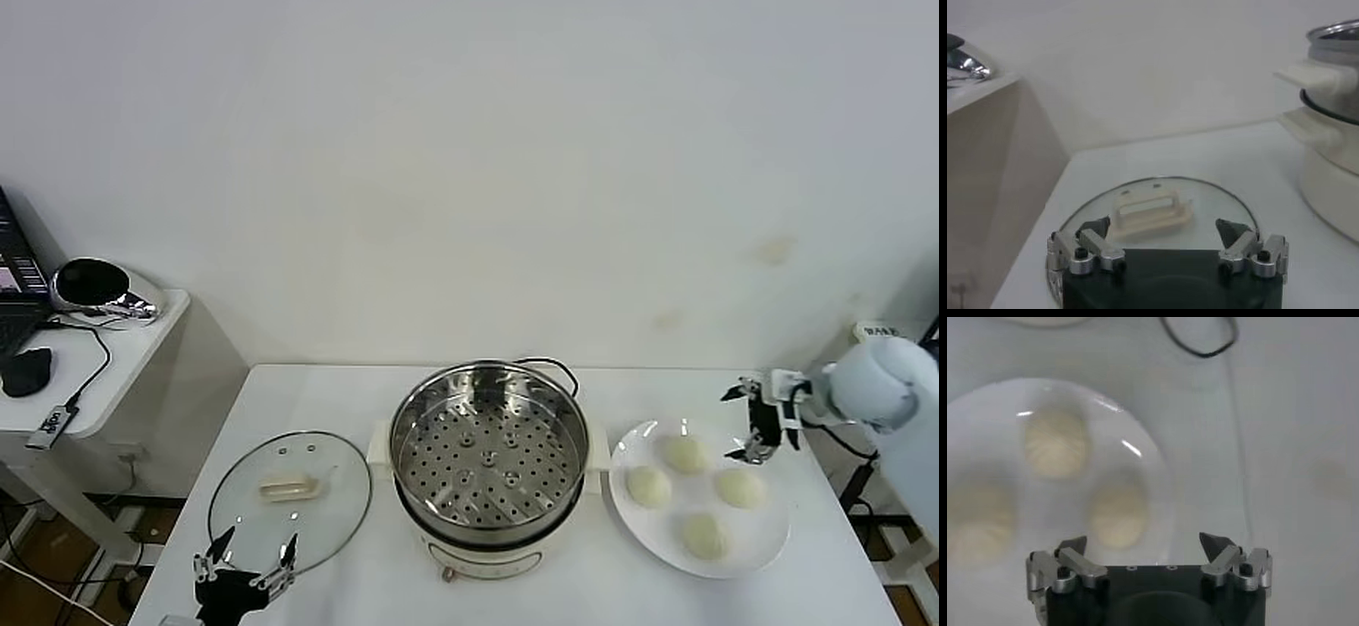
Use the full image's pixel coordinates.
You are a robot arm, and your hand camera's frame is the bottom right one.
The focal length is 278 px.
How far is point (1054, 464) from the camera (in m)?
0.336
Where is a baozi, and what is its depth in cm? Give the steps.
Position in the image: (1055, 443)
Endpoints: (1056, 406), (1056, 478)
Size in pixels = 478 - 406 = 72 px
Actual size ≈ 8.8 cm
Distance from the camera = focal length · actual size / size in pixels = 278 · 8.8 / 72 = 34.0 cm
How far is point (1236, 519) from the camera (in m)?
0.449
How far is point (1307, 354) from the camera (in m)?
0.570
